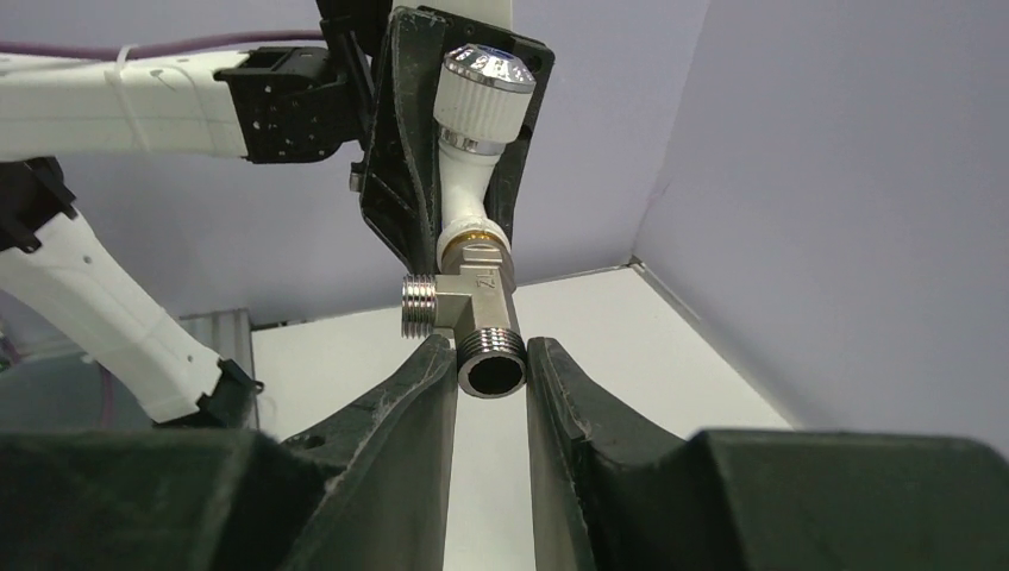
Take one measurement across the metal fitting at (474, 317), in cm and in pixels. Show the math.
Actual size ≈ 3.6 cm
Opposite edges: (402, 328), (515, 311)
Size in the image = sqrt((515 - 402)^2 + (328 - 311)^2) = 114 px
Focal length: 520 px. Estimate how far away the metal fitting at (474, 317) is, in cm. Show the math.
Distance from the camera = focal length * actual size / size in the image = 520 * 3.6 / 114 = 16.4 cm
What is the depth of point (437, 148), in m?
0.22
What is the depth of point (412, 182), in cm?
23.3
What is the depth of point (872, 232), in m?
0.63
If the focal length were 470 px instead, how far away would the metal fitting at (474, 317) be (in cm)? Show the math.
Distance from the camera = focal length * actual size / size in the image = 470 * 3.6 / 114 = 14.8 cm
